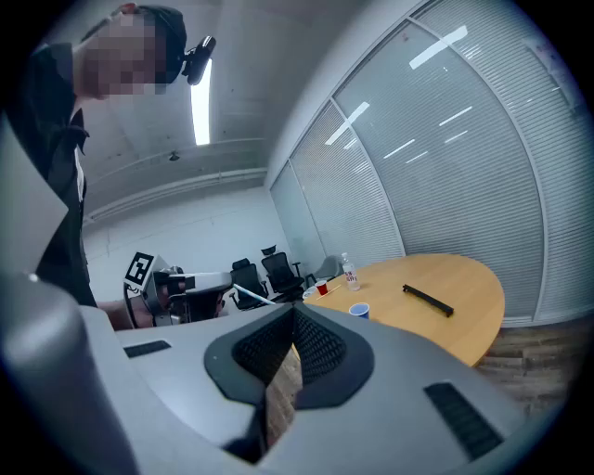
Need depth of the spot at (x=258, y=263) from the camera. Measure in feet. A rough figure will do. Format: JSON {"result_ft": 9}
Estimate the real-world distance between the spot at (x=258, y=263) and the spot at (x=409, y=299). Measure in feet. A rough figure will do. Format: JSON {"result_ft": 9}
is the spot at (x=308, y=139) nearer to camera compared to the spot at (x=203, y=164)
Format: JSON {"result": true}
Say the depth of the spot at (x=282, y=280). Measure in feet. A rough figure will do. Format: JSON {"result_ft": 9}
